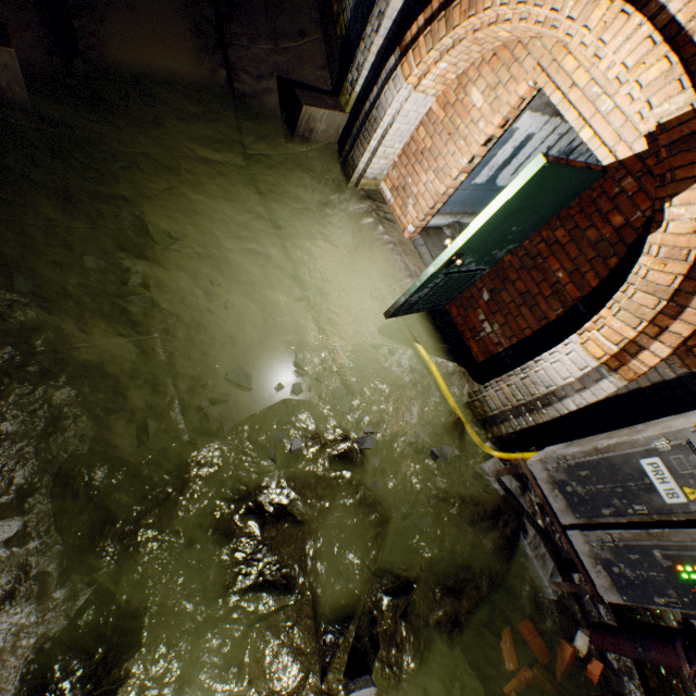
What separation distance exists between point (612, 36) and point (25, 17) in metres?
5.26

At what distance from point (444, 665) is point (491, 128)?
493 centimetres

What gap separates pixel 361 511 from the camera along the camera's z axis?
9.73ft

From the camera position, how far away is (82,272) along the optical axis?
3.09m

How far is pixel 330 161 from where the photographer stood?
504 cm

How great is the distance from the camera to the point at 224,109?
4676 mm

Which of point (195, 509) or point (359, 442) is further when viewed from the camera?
point (359, 442)

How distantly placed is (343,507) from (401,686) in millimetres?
1281

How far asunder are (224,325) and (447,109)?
3.46 m

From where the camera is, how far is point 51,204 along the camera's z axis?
3.22 metres

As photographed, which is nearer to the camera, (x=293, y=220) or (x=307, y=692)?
(x=307, y=692)

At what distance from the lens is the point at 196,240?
155 inches

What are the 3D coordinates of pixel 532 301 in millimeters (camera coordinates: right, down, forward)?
(1912, -479, 3609)

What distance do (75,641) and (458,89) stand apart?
5566 millimetres

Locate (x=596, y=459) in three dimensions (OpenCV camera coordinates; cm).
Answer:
(196, 88, 275)

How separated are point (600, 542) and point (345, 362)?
9.01 ft

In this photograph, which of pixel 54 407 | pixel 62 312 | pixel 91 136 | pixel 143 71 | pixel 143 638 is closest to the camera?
pixel 143 638

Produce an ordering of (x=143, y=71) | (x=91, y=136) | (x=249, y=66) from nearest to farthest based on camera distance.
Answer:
(x=91, y=136), (x=143, y=71), (x=249, y=66)

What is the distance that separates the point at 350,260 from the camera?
4.55 metres

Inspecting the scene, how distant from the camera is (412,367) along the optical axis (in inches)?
162

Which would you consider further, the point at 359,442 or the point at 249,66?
the point at 249,66

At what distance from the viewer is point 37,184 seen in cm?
323

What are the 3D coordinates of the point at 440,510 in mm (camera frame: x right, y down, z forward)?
(887, 1550, 3318)
